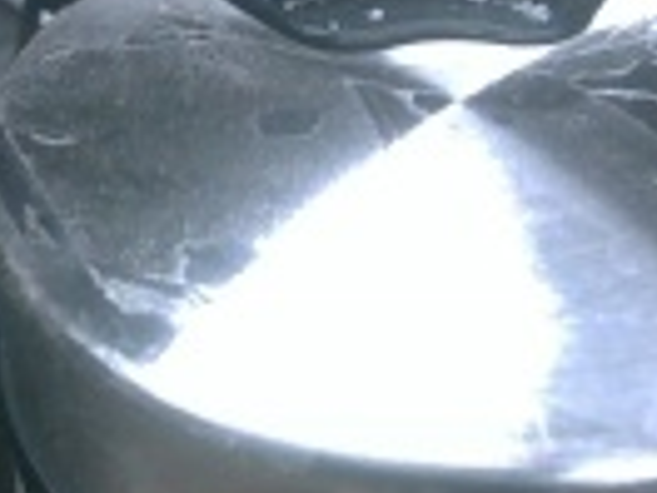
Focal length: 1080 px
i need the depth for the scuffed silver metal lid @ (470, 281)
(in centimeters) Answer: That's 6.4 centimeters.
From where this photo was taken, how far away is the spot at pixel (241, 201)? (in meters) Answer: 0.069 meters from the camera.
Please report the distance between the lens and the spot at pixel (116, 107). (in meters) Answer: Approximately 0.076 meters.
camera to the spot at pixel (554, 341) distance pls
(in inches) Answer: 2.4 inches from the camera.
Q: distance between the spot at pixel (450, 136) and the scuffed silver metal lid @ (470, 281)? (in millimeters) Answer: About 14 millimeters apart.
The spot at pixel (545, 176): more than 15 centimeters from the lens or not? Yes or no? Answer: no
